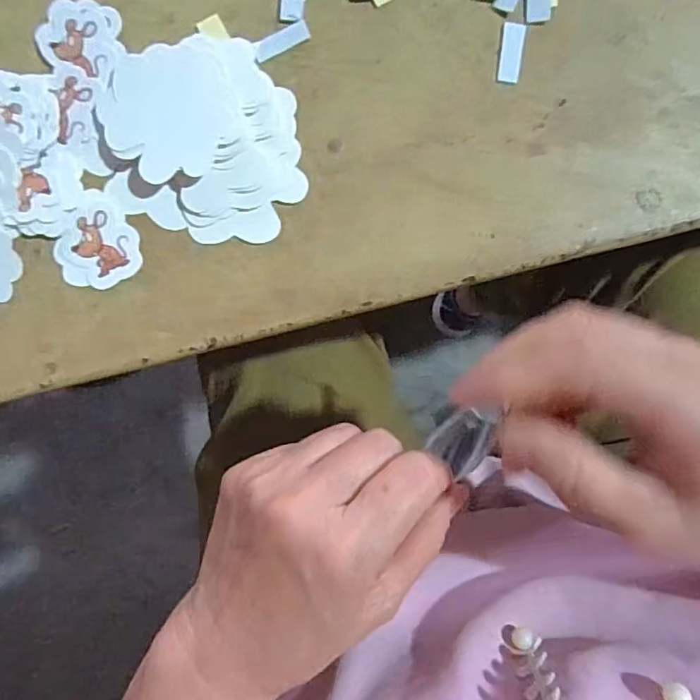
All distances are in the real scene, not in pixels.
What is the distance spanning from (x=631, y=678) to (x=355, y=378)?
0.239 meters

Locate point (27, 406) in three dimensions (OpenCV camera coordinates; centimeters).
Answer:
(-59.6, 10.3, 100.5)

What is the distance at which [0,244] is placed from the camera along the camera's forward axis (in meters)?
0.257

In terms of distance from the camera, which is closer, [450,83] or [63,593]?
[450,83]

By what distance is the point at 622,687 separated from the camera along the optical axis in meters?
0.224

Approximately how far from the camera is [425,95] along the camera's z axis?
264 millimetres

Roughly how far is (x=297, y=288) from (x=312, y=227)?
0.100 feet

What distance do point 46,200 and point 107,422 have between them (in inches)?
35.05

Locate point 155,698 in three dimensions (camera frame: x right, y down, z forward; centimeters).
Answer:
(-7.9, 14.1, 22.1)

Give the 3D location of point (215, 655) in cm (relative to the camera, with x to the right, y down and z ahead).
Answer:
(-5.3, 12.0, 21.4)

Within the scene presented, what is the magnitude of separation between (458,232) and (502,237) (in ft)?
0.073

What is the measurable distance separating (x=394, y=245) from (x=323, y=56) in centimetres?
9.8

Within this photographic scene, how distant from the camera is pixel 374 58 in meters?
0.263

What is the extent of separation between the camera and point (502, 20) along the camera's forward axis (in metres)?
0.262

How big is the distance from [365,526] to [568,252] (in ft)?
0.541

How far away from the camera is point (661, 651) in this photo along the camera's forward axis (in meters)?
0.236

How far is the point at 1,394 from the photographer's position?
26.5 centimetres

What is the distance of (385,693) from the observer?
0.246m

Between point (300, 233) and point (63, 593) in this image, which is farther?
point (63, 593)

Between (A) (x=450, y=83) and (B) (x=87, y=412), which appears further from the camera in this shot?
(B) (x=87, y=412)

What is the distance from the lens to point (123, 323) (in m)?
0.265
